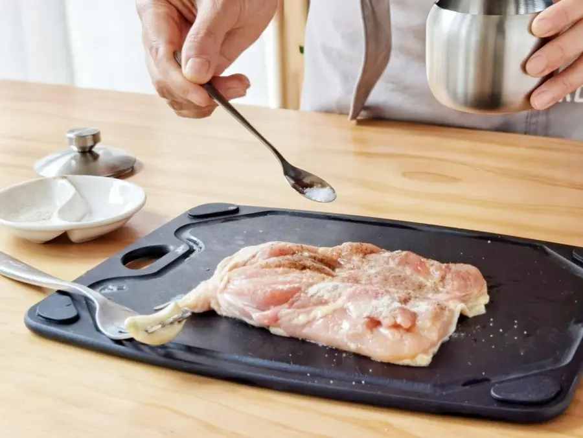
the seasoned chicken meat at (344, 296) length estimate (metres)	0.18
